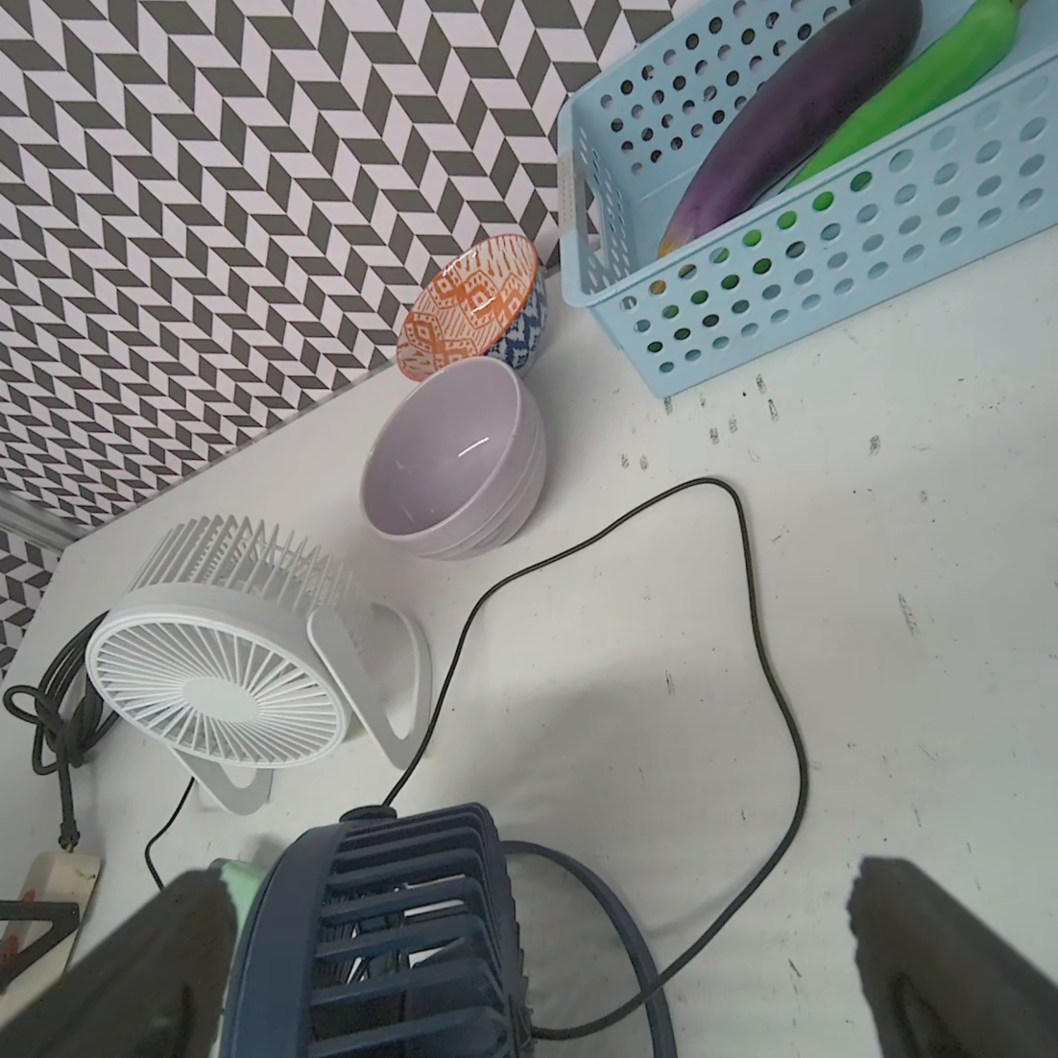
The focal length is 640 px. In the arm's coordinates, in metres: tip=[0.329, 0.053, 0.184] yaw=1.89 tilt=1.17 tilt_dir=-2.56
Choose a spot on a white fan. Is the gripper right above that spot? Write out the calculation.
White fan: pixel (221, 657)
Spot straight below the gripper: (783, 965)
Error right in the picture ≈ -0.199 m
Error up in the picture ≈ 0.111 m
Picture right, in the arm's axes = (cos(yaw), sin(yaw)) = (cos(1.89), sin(1.89)) = (-0.314, 0.949)
Picture up, in the arm's axes = (-sin(yaw), cos(yaw)) = (-0.949, -0.314)
Move = error right × picture right + error up × picture up = -0.199 × (-0.314, 0.949) + 0.111 × (-0.949, -0.314) = (-0.043, -0.224) m
New position = tip + move = (0.329, 0.053) + (-0.043, -0.224) = (0.286, -0.171) m
Length of the move = √((-0.043)² + (-0.224)²) = 0.228 m
Lined up (within 0.02 m)? 0.228 ≥ 0.02, so no
